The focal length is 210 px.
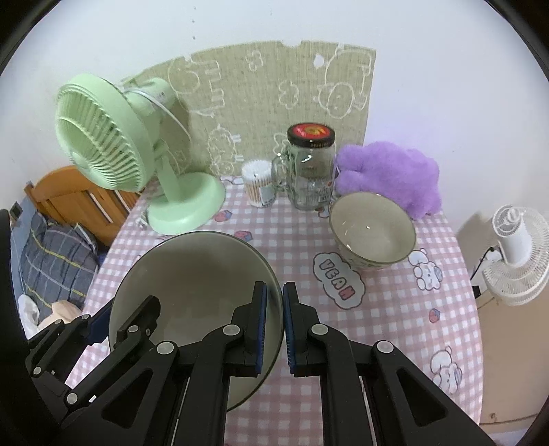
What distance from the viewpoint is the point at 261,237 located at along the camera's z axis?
13.49 inches

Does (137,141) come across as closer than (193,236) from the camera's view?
No

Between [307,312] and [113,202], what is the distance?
2.305 feet

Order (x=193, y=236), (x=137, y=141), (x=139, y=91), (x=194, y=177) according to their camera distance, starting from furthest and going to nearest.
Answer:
1. (x=194, y=177)
2. (x=139, y=91)
3. (x=137, y=141)
4. (x=193, y=236)

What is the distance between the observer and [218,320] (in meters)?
0.160

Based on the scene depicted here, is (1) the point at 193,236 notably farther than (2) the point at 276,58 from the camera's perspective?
No

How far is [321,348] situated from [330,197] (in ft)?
1.041

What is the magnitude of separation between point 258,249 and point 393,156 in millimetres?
282

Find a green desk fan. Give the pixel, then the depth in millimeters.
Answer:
[137, 154], 193 millimeters

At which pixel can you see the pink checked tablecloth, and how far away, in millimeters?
(394,308), 249 millimeters

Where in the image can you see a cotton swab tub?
[257, 183]

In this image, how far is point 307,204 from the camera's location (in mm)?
355

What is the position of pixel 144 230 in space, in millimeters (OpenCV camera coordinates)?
(-260, -9, 372)

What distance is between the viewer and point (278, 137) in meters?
0.379

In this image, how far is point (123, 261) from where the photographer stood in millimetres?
328

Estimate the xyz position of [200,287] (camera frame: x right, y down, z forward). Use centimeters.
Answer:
(-5.8, 4.2, 16.1)

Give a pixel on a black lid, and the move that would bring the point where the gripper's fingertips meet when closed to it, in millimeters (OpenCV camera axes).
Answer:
[310, 135], offset (53, -178, 143)

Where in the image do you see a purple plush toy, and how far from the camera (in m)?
(388, 178), 0.313 m

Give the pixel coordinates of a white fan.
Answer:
[517,254]

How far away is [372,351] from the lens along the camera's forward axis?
0.215ft

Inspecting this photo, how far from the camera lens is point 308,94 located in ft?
0.993

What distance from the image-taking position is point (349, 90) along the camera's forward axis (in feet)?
0.923

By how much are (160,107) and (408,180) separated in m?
0.428
